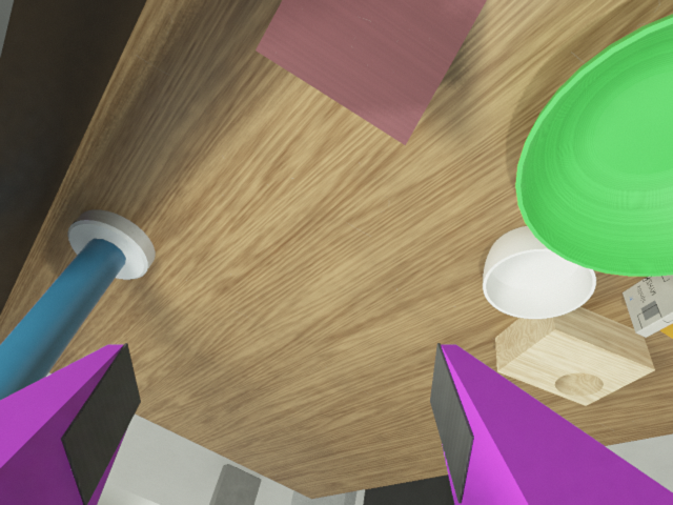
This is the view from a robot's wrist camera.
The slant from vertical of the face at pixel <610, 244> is 30 degrees.
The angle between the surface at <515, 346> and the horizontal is 90 degrees.
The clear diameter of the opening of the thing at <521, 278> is 8.3 centimetres.
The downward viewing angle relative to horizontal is 44 degrees.
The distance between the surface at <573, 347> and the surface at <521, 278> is 8.0 centimetres.
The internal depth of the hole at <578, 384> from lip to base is 2.3 centimetres.
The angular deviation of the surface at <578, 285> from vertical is 8 degrees.
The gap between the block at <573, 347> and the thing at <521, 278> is 1.0 centimetres.
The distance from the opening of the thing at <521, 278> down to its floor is 3.0 centimetres.
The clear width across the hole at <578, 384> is 4.4 centimetres.
